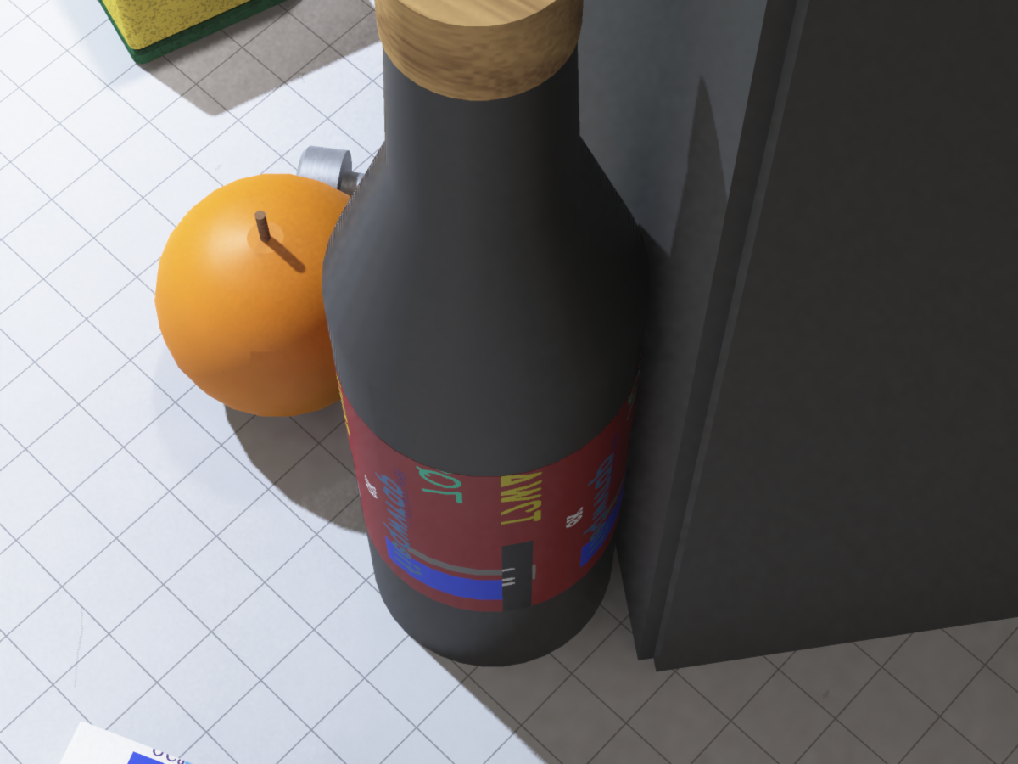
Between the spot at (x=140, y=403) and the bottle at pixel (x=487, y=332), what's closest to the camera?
bottle at pixel (x=487, y=332)
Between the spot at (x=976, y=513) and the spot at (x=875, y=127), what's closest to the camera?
spot at (x=875, y=127)
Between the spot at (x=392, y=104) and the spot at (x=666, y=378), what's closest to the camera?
spot at (x=392, y=104)
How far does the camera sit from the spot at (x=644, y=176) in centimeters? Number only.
33.4
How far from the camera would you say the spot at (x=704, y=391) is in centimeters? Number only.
31.8
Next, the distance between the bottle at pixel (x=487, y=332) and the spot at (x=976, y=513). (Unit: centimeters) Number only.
12.9
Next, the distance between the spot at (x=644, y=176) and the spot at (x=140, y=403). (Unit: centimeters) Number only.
19.3
